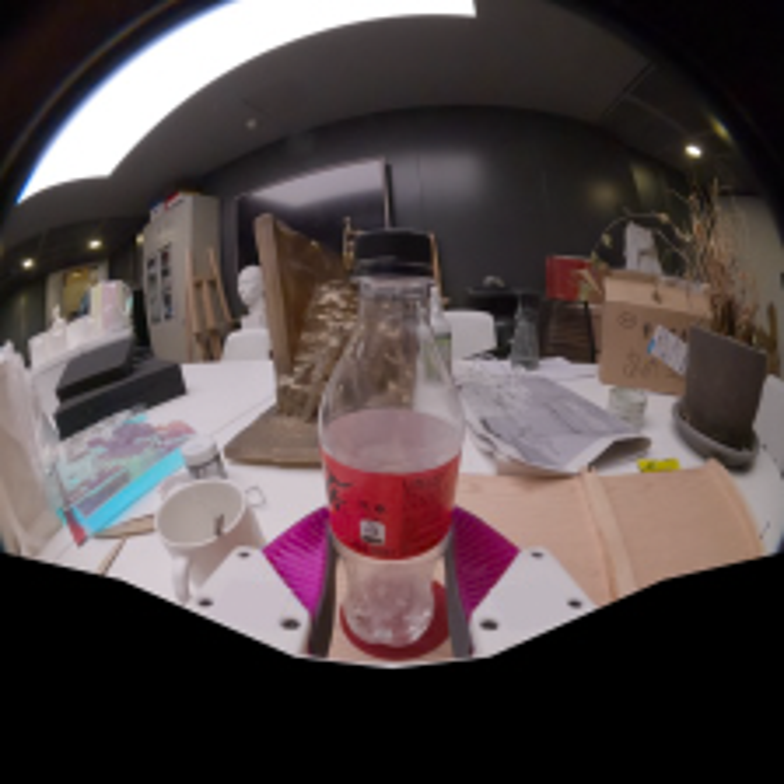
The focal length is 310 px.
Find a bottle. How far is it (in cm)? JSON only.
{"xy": [390, 414], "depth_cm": 9.0}
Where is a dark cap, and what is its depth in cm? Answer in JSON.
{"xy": [386, 250], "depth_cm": 8.6}
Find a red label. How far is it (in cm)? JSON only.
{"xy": [376, 516], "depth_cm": 9.7}
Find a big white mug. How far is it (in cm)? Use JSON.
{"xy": [201, 519], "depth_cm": 22.6}
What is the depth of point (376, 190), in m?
2.025
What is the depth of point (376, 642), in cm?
14.4
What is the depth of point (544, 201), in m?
1.847
